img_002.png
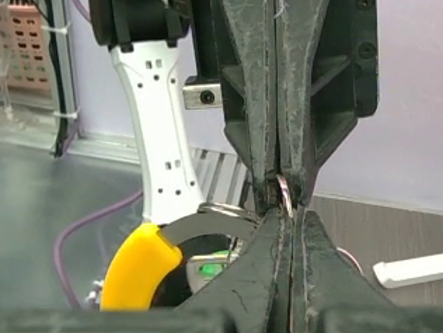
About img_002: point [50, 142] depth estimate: 0.927 meters.
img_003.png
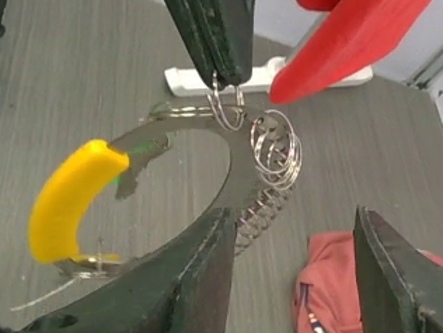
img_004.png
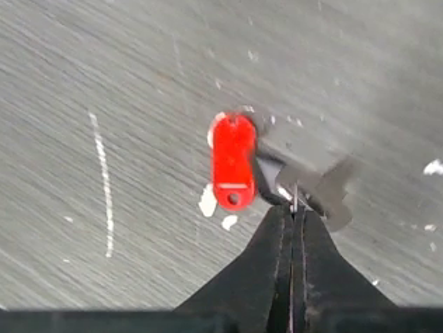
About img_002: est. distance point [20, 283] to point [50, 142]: 0.282 meters.
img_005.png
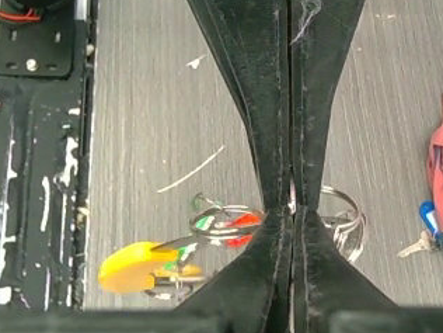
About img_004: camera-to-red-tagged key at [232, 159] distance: 0.276 meters.
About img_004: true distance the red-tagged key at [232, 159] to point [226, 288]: 0.187 meters.
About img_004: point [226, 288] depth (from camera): 0.091 meters.
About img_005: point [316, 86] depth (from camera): 0.128 meters.
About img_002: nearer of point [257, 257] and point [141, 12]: Point [257, 257].
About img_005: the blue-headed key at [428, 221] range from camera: 0.546 meters.
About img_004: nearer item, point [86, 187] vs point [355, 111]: Point [355, 111].
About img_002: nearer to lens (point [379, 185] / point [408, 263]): Point [408, 263].
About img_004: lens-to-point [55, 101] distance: 0.317 meters.
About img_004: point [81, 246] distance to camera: 0.315 meters.
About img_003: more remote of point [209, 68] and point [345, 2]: Point [345, 2].
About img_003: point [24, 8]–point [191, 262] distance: 0.667 meters.
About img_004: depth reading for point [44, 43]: 0.318 meters.
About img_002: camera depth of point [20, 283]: 0.711 meters.
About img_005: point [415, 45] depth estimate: 0.623 meters.
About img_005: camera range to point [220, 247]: 0.513 meters.
